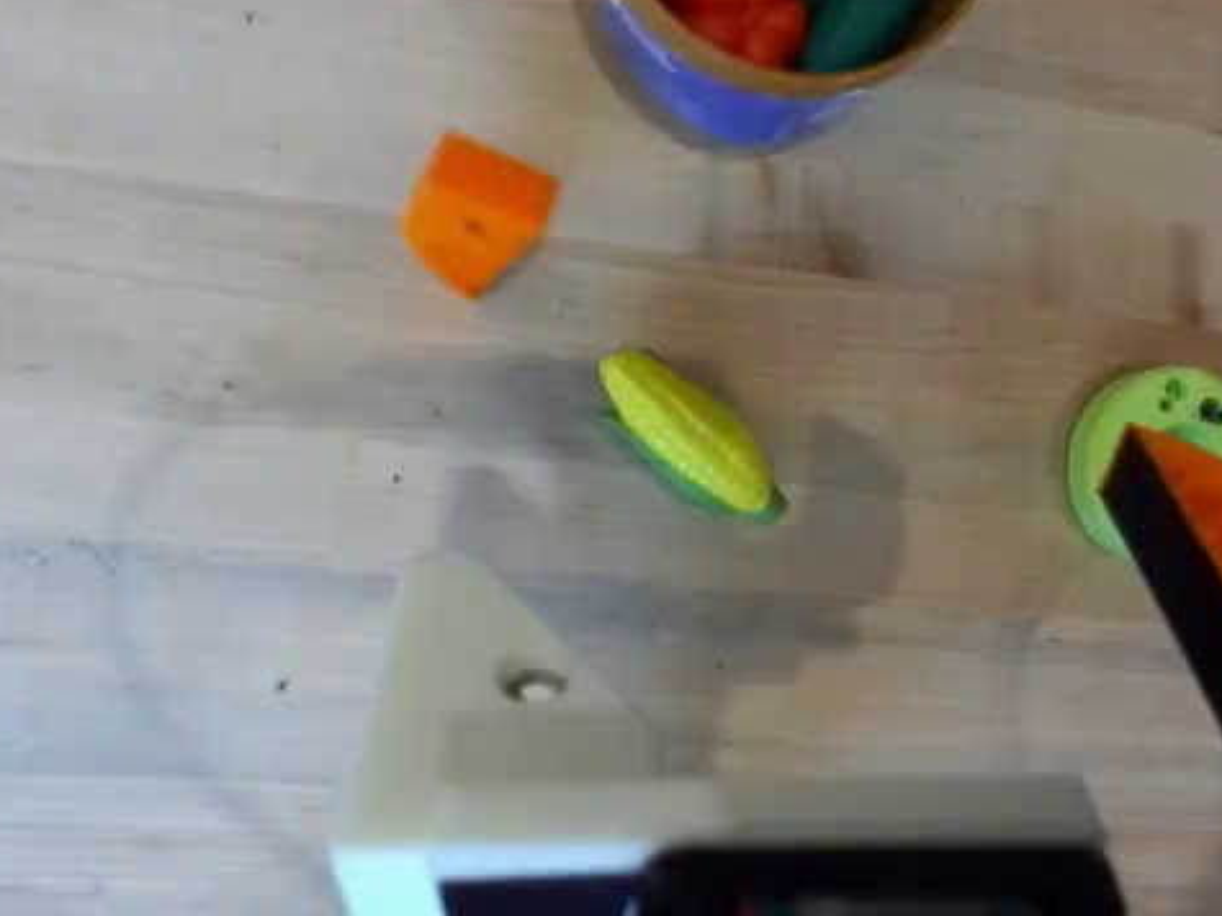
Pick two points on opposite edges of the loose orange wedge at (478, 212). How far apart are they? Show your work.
Real span ≈ 6.7 cm
Edges: (444, 281), (507, 154)
Span in pixels = √((507 - 444)² + (281 - 154)²) = 142 px
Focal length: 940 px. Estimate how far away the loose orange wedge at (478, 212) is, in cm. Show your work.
Depth = focal length × real span / span in pixels = 940 × 6.7 / 142 = 44.4 cm
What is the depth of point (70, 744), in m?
0.42
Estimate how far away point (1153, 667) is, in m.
0.51
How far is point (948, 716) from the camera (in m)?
0.49
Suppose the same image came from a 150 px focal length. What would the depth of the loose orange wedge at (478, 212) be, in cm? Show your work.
Depth = focal length × real span / span in pixels = 150 × 6.7 / 142 = 7.1 cm
